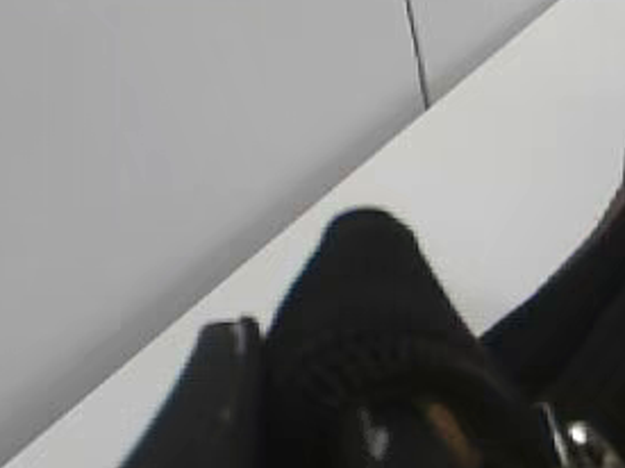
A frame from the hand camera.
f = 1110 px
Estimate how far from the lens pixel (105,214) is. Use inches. 18.1 in
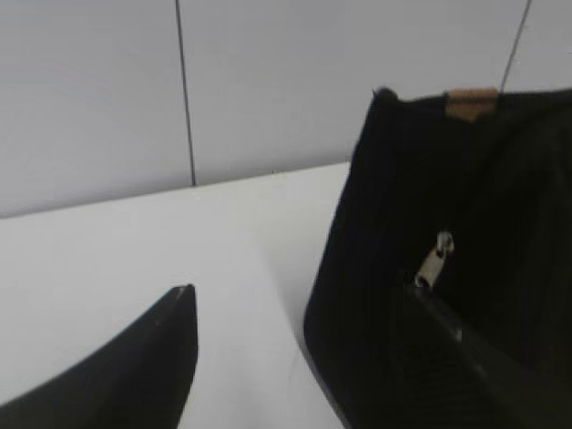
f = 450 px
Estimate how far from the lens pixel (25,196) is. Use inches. 16.3 in
